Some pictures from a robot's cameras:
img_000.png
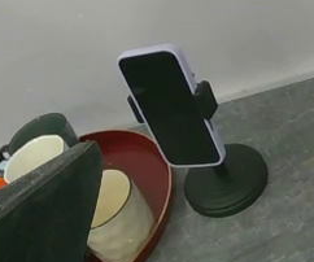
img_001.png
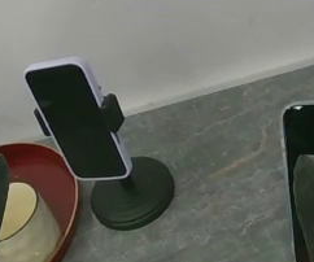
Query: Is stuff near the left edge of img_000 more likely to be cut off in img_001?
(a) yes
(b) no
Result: (a) yes
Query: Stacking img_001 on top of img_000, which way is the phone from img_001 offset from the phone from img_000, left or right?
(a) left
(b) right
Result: (a) left
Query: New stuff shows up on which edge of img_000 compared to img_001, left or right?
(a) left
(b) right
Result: (a) left
